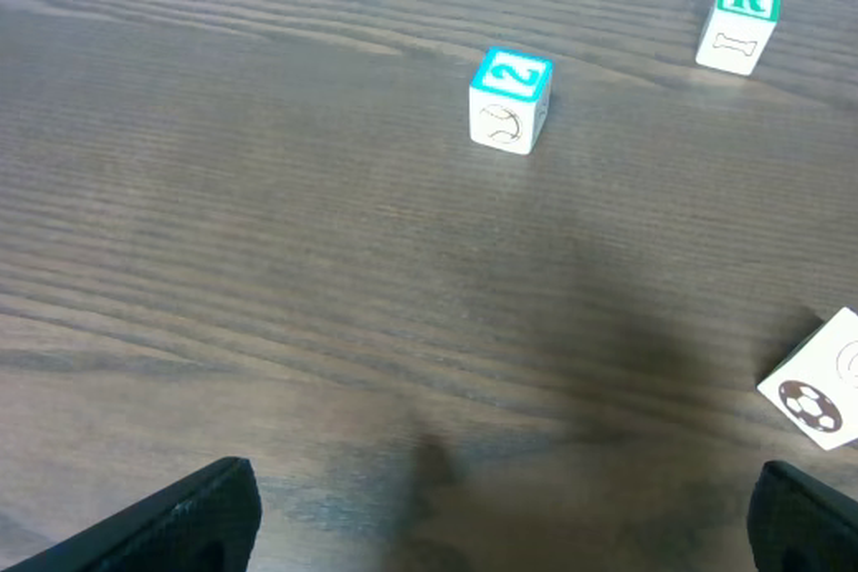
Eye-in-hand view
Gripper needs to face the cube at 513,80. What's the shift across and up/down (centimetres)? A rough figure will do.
right: 1 and up: 6

